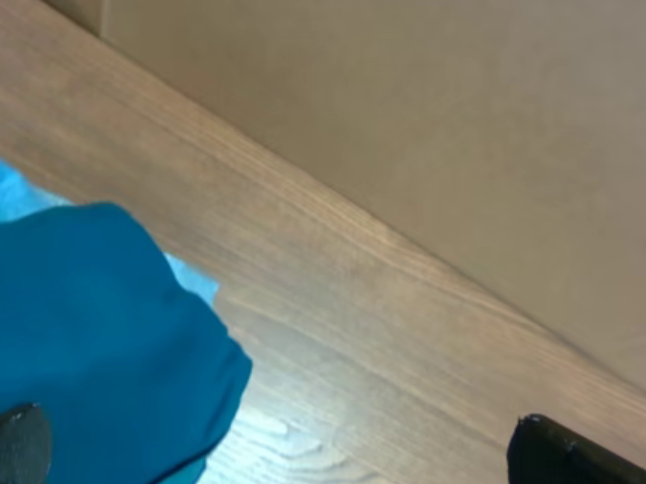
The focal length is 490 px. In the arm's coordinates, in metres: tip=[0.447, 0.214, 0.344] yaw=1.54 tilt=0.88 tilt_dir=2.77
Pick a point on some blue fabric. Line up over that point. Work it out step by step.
Blue fabric: pixel (39, 312)
Where the gripper would land: (139, 436)
Error right in the picture ~ -0.061 m
Error up in the picture ~ 0.061 m
Picture right, in the arm's axes = (cos(yaw), sin(yaw)) = (cos(1.54), sin(1.54)) = (0.031, 1.000)
Picture up, in the arm's axes = (-sin(yaw), cos(yaw)) = (-1.000, 0.031)
Move = error right * picture right + error up * picture up = -0.061 * (0.031, 1.000) + 0.061 * (-1.000, 0.031) = (-0.063, -0.059) m
New position = tip + move = (0.447, 0.214) + (-0.063, -0.059) = (0.384, 0.155) m
Distance to move = sqrt((-0.063)**2 + (-0.059)**2) = 0.086 m
Lined up before the move (within 0.02 m)? 0.086 >= 0.02, so no
